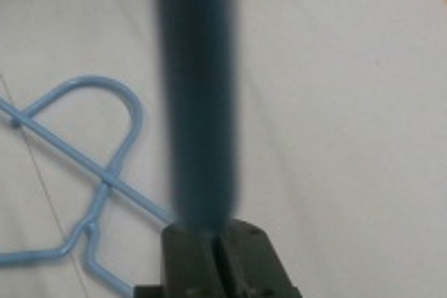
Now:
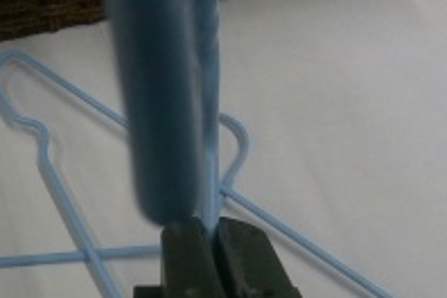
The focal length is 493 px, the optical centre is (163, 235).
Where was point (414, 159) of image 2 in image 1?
[335, 137]
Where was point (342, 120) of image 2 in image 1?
[255, 90]
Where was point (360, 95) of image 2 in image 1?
[276, 60]
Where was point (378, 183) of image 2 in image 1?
[294, 167]
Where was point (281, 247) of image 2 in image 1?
hidden
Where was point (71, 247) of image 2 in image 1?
out of view
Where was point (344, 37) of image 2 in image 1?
out of view
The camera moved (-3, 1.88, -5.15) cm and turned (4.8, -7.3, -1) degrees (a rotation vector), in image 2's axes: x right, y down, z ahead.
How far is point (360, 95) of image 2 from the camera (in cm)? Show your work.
Match in image 1: (276, 60)
Lens distortion: small
Corrected for the turn = (276, 60) rotated by (-4.8, 7.3, 1) degrees = (343, 102)
Parallax in x = 343 - 360 = -17 px
Pixels from centre = 343 - 163 = 180 px
Depth = (focal length * move right - pixels from centre * move ahead) / parallax = (493 * (-3) - 180 * (-5.15)) / (-17) = (-1479 - (-927)) / (-17) = -552 / (-17) = 32.5 cm
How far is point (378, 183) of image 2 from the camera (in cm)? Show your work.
Match in image 1: (294, 167)
Lens distortion: small
Corrected for the turn = (294, 167) rotated by (-4.8, 7.3, 1) degrees = (364, 210)
Parallax in y = 210 - 183 = 27 px
Pixels from centre = 210 - 235 = -25 px
Depth = (focal length * move down - pixels from centre * move ahead) / parallax = (493 * 1.88 - (-25) * (-5.15)) / 27 = (926.84 - 128.75) / 27 = 798.09 / 27 = 29.6 cm
